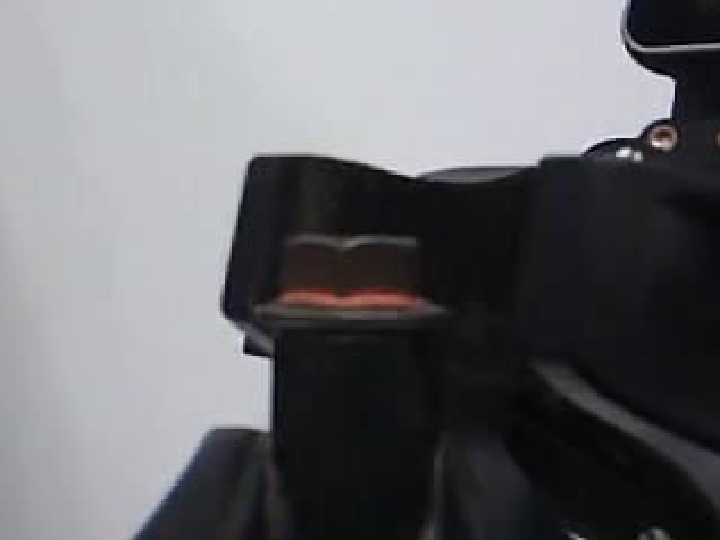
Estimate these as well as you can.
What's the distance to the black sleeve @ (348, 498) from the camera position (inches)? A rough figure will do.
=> 4 inches
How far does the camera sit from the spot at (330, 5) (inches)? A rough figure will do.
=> 28 inches
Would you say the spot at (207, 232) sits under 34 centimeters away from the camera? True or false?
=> False
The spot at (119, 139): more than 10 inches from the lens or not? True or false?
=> True
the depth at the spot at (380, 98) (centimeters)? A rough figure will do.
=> 71 centimeters
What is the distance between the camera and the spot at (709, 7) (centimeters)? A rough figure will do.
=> 22 centimeters
